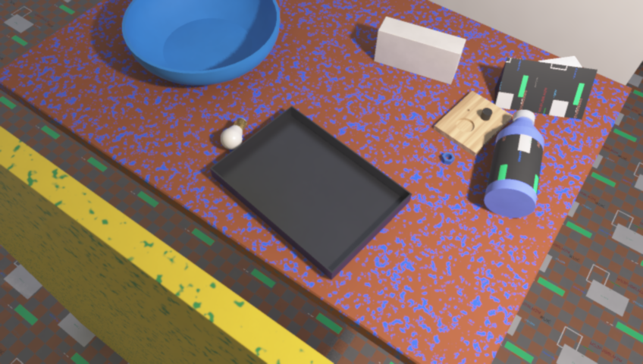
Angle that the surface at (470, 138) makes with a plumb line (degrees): 90
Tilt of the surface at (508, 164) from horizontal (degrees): 29
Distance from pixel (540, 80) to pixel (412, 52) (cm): 19.9
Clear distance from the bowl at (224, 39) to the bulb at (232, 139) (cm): 6.6
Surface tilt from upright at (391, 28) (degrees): 90
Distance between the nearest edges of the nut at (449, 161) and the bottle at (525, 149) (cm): 5.2
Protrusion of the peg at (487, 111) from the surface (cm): 1.3
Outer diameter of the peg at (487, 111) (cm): 1.5
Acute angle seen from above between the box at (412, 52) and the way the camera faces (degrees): 69
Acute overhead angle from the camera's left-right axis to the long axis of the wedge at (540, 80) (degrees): 10
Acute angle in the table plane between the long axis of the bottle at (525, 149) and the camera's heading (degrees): 17
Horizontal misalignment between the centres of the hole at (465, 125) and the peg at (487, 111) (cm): 3.7
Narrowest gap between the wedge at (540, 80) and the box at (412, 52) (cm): 6.8
